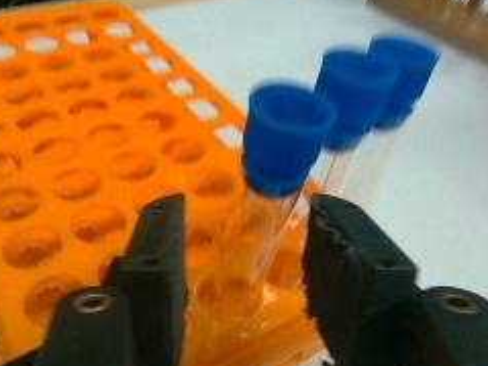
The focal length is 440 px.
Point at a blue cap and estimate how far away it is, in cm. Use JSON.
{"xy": [290, 113], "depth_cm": 8.4}
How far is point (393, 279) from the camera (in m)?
0.07
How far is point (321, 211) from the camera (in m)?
0.09
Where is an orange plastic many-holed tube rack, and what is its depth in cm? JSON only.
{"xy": [80, 125], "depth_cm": 18.7}
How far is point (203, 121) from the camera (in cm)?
19.5
